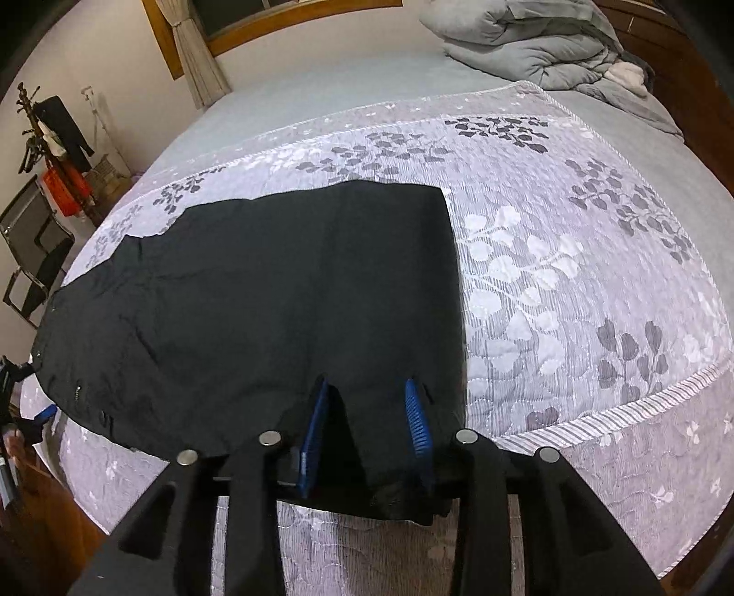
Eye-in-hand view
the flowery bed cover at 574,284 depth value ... 17.0 centimetres
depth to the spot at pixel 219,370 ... 15.3 centimetres
